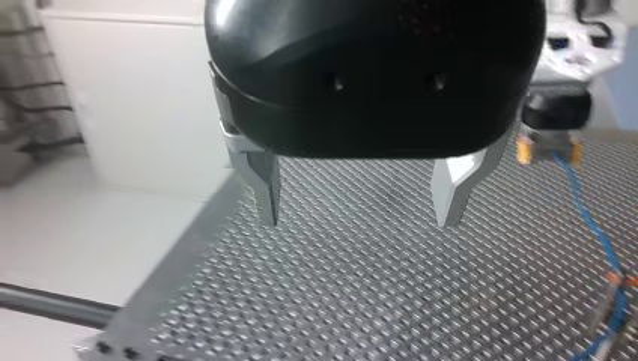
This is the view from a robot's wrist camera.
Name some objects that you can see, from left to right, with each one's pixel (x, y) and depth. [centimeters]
- black metal bar: [6, 33]; 184.2 cm
- black metal bar: [32, 148]; 211.5 cm
- black metal bar: [59, 307]; 54.4 cm
- white cabinet: [142, 94]; 164.3 cm

